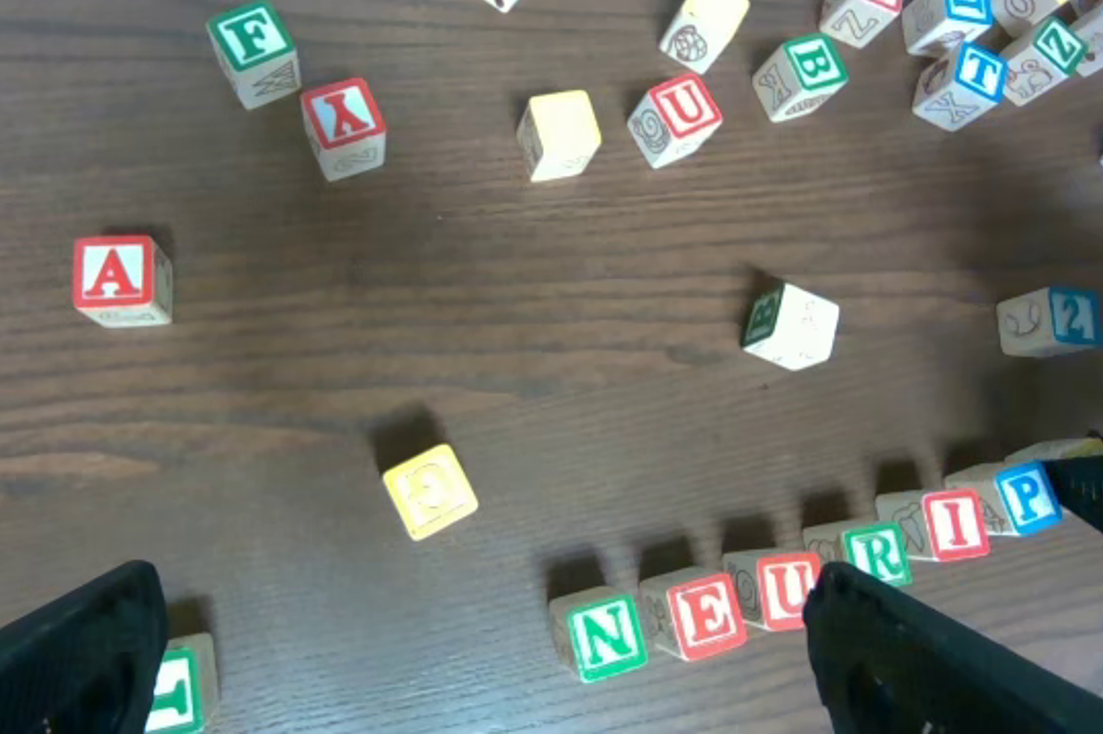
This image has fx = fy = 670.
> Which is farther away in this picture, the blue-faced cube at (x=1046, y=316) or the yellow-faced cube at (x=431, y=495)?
the blue-faced cube
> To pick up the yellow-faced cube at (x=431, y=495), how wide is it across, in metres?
~0.031 meters
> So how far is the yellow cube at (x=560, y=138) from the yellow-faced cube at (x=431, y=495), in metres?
~0.174 meters
